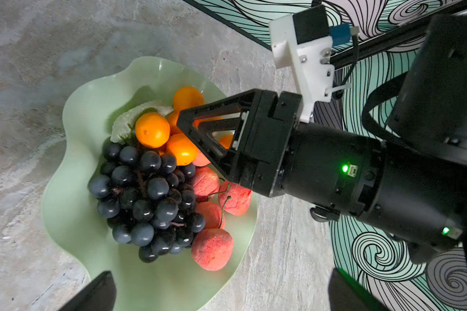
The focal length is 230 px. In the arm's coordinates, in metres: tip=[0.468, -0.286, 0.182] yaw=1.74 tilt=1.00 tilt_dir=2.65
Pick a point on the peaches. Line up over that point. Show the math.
Peaches: pixel (211, 248)
Spot straight below the gripper: (110, 249)
Offset right in the image ≈ 0.081 m
Offset up in the image ≈ -0.004 m
Image right, in the arm's axes = (cos(yaw), sin(yaw)) = (cos(1.74), sin(1.74)) = (-0.168, 0.986)
Image up, in the arm's axes = (-sin(yaw), cos(yaw)) = (-0.986, -0.168)
Move = offset right × image right + offset up × image up = 0.081 × (-0.168, 0.986) + (-0.004) × (-0.986, -0.168) = (-0.010, 0.081) m
Target = tip + move = (0.468, -0.286) + (-0.010, 0.081) = (0.458, -0.205) m
Length of the move = √((-0.010)² + 0.081²) = 0.082 m
Already lined up (within 0.02 m)? 0.082 ≥ 0.02, so no
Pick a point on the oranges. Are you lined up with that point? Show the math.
Oranges: pixel (153, 129)
Spot straight below the gripper: (110, 249)
Offset right in the image ≈ 0.020 m
Offset up in the image ≈ 0.097 m
Image right, in the arm's axes = (cos(yaw), sin(yaw)) = (cos(1.74), sin(1.74)) = (-0.168, 0.986)
Image up, in the arm's axes = (-sin(yaw), cos(yaw)) = (-0.986, -0.168)
Move = offset right × image right + offset up × image up = 0.020 × (-0.168, 0.986) + 0.097 × (-0.986, -0.168) = (-0.099, 0.003) m
Target = tip + move = (0.468, -0.286) + (-0.099, 0.003) = (0.369, -0.283) m
Length of the move = √((-0.099)² + 0.003²) = 0.099 m
Lined up (within 0.02 m)? 0.099 ≥ 0.02, so no
